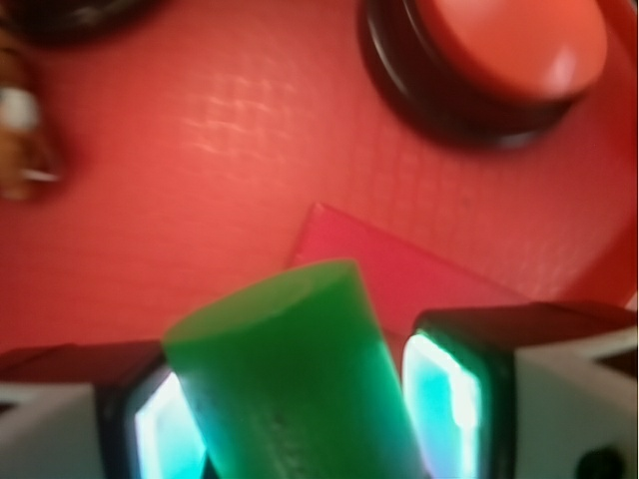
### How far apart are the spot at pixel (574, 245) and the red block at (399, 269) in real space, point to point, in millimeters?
About 82 mm.

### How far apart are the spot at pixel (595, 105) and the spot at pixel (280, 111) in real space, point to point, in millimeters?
About 139 mm.

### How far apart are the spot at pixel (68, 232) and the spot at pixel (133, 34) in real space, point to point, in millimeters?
About 75 mm.

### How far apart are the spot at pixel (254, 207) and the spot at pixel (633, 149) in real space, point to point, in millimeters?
About 174 mm.

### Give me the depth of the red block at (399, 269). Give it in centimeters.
About 11.9 cm.

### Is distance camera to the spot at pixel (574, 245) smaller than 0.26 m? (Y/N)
Y.

